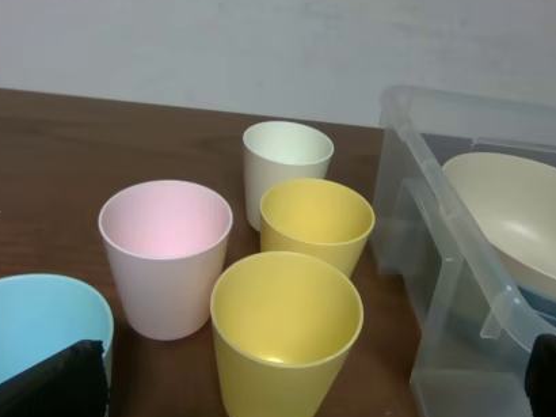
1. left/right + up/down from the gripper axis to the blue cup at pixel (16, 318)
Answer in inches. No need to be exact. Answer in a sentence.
To center the blue cup at pixel (16, 318) on the tool axis, the gripper moves 5 in to the left and 3 in down.
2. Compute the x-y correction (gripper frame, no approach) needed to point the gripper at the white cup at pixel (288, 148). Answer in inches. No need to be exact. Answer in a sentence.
It's 1 in to the left and 2 in down in the gripper's frame.
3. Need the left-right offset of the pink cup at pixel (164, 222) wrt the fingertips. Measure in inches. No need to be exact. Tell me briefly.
4 in to the left, approximately.
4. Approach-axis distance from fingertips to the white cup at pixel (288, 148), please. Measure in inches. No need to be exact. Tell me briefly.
12 in ahead.
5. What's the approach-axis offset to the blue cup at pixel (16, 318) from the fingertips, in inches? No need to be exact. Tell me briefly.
Around 4 in to go.
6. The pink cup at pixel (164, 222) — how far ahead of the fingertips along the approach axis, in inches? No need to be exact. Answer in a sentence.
It's 7 in.
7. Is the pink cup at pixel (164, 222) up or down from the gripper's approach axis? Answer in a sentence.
For pointing at the pink cup at pixel (164, 222), the required vertical shift in the gripper's own frame is down.
